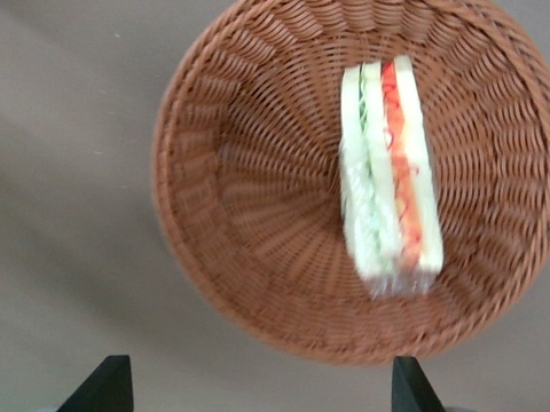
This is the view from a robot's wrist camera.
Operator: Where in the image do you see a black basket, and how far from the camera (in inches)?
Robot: I can't spot any black basket.
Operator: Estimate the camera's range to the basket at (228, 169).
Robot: 14.6 in
